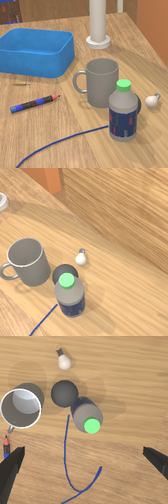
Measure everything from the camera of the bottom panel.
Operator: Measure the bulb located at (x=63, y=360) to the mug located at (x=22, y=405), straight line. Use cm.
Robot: Close to 16.1 centimetres.
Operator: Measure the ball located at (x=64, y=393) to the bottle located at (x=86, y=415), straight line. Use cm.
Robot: Close to 7.6 centimetres.
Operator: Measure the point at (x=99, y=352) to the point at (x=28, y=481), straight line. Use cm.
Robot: Close to 41.1 centimetres.
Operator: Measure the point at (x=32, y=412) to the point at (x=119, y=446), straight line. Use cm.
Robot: Close to 26.2 centimetres.
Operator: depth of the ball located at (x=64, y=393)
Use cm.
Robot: It's 40.4 centimetres away.
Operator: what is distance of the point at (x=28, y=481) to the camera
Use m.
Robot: Estimated at 0.538 metres.
